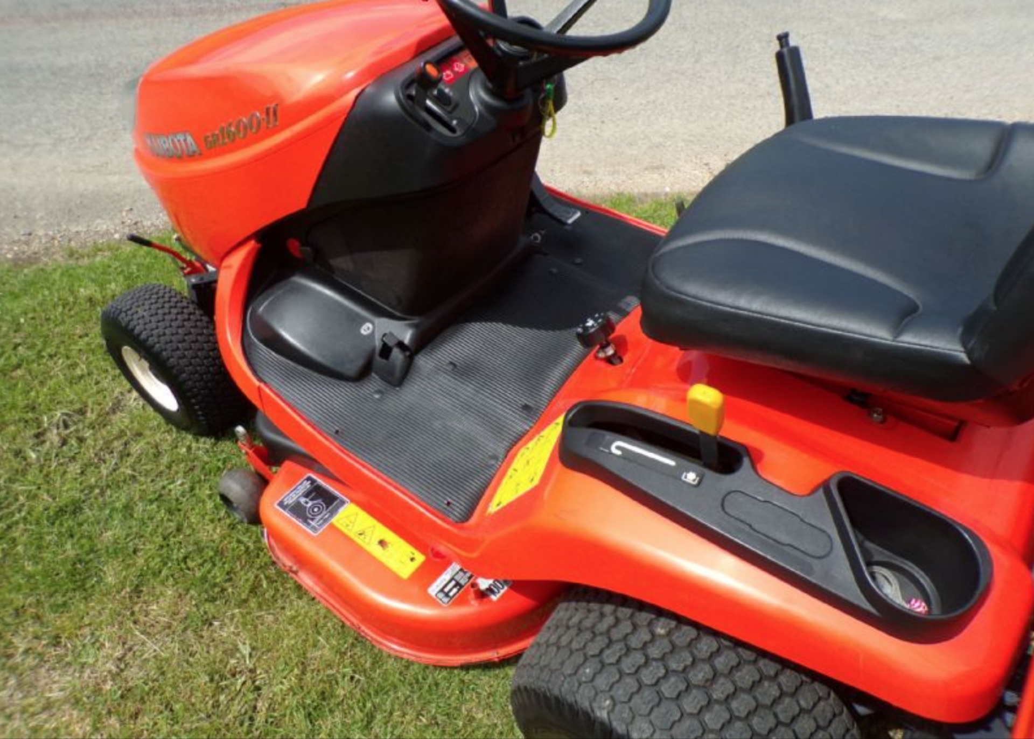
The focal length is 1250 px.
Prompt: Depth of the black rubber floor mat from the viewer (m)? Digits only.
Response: 1.67

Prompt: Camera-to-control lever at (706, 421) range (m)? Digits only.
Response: 1.22

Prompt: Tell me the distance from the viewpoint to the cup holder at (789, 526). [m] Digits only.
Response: 1.21

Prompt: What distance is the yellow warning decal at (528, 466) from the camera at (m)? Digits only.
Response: 1.45

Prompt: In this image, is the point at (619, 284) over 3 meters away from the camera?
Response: No.

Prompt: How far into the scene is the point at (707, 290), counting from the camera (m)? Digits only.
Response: 1.26

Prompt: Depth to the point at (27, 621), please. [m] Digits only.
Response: 1.67

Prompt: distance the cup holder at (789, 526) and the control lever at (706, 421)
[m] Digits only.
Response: 0.13

